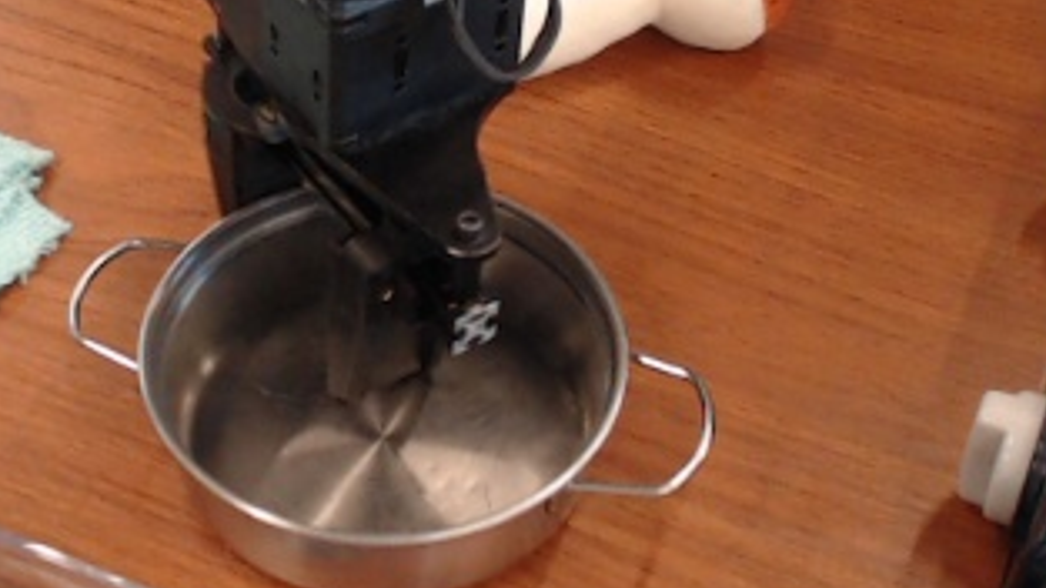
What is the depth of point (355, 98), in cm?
39.8
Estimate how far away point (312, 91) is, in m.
0.403
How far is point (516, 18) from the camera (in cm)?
41.1
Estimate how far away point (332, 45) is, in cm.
38.7
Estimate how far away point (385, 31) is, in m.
0.391
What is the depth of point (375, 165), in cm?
40.2
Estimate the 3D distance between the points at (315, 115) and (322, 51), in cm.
1.8
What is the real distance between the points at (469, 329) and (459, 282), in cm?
1.2
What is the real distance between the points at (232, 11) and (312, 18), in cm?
4.9
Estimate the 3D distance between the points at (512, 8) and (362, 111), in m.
0.037
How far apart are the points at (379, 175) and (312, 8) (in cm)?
3.6
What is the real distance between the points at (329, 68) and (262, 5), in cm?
5.0
